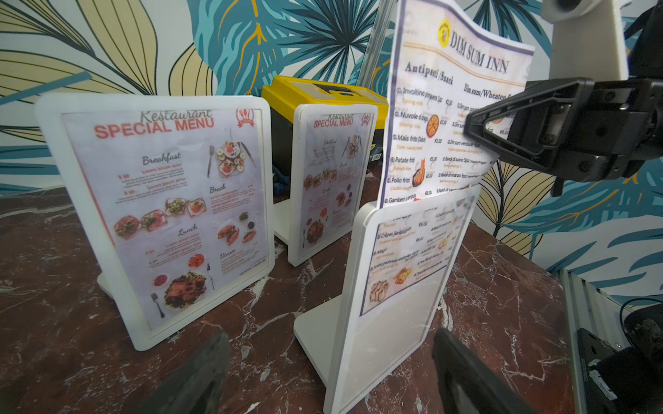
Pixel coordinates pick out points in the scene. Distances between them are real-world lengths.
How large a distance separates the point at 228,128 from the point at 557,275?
2.692 ft

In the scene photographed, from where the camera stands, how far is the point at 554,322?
0.438 metres

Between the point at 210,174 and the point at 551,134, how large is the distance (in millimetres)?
296

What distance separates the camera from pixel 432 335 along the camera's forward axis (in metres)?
0.342

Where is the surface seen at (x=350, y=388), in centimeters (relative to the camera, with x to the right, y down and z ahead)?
(1.9, 16.6, 22.6)

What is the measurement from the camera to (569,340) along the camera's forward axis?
414mm

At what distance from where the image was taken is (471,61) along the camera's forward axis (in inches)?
6.13

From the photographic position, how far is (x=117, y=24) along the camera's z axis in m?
0.336

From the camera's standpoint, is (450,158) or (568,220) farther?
(568,220)

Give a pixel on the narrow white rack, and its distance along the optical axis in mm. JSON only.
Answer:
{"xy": [387, 323], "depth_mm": 225}

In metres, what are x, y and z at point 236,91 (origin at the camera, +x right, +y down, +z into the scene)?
(-0.210, -0.240, 0.515)

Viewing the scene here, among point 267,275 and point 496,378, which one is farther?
point 267,275

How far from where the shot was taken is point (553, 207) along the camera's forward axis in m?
0.578

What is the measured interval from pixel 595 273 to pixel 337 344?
742 millimetres

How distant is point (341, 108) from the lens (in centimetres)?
30.5

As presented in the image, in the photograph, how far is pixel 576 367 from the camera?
37.1 centimetres

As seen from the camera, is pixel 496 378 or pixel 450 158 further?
pixel 450 158

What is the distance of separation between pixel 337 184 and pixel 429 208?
19.7 cm
